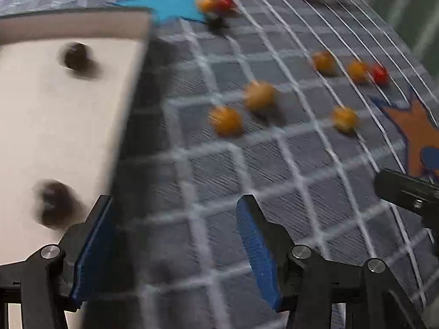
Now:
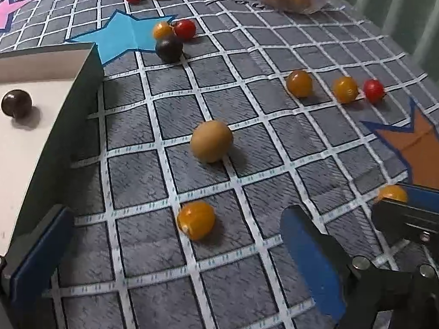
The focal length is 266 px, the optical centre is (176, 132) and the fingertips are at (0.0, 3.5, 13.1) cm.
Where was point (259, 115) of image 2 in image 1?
[291, 82]
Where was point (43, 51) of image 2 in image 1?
[94, 11]
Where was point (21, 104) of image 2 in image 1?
[81, 56]
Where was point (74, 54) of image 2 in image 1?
[132, 15]
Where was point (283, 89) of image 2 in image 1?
[310, 65]
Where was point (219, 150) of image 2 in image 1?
[268, 104]
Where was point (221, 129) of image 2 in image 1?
[270, 89]
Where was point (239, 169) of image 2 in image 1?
[278, 121]
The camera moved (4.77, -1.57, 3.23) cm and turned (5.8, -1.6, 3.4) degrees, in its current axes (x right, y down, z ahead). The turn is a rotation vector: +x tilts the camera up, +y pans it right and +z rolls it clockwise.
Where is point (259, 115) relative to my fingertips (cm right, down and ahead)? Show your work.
In image 1: (291, 82)
Lens distortion: too large to triangulate
Depth ≈ 19.3 cm
Right of the camera ≈ 6.2 cm
Down from the camera ≈ -1.3 cm
Offset = (right, down, depth) − fingertips = (6.2, -1.3, 19.3) − (0.0, 3.5, 13.1) = (6.2, -4.8, 6.2) cm
Would the fingertips close on that exact spot? no
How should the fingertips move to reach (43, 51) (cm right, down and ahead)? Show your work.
In image 1: (94, 11)
Lens distortion: too large to triangulate
Depth ≈ 21.6 cm
Right of the camera ≈ -12.4 cm
Down from the camera ≈ -7.5 cm
Offset = (right, down, depth) − fingertips = (-12.4, -7.5, 21.6) − (0.0, 3.5, 13.1) = (-12.4, -11.0, 8.5) cm
Would the fingertips close on that exact spot? no
